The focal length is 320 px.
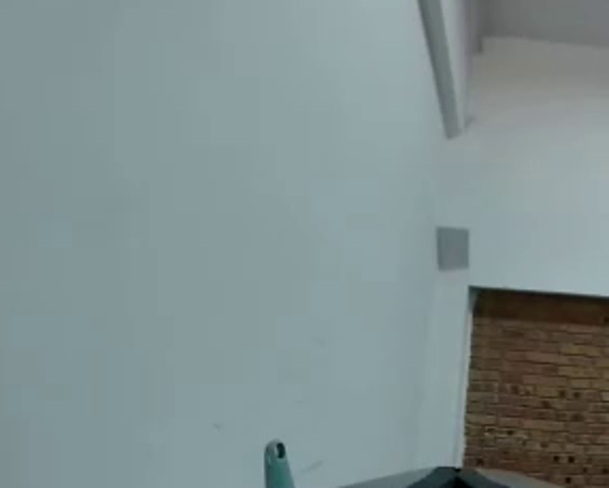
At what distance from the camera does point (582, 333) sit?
1.130 metres

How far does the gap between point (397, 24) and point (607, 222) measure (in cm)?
133.0

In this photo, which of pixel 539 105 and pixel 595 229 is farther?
pixel 539 105

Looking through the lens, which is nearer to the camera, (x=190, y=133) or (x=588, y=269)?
(x=190, y=133)

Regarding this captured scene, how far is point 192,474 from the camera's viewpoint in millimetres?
278

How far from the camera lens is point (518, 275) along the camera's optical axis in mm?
1256

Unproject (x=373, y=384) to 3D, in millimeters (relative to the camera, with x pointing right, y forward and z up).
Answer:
(147, 712, -332)

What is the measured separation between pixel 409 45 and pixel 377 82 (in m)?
0.314

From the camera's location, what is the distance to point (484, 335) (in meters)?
1.396

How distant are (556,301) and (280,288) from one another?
1525 millimetres

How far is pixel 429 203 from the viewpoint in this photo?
4.000 feet

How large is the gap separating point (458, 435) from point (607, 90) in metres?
2.176

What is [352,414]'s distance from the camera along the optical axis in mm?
596

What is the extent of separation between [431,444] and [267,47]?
4.913ft

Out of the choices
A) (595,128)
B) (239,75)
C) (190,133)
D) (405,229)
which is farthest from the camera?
(595,128)

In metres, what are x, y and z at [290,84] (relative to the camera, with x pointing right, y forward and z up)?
(-0.028, 0.437, 0.208)

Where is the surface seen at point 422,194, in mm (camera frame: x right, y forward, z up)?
(406, 1114, 187)

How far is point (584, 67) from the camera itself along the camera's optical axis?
1.403 m

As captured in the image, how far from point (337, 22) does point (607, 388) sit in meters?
1.805

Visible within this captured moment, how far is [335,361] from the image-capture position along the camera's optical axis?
551 millimetres

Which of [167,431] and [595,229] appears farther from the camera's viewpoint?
[595,229]

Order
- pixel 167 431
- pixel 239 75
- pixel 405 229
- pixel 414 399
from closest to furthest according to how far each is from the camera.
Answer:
pixel 167 431 → pixel 239 75 → pixel 405 229 → pixel 414 399

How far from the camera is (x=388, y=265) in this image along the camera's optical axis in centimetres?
81.7
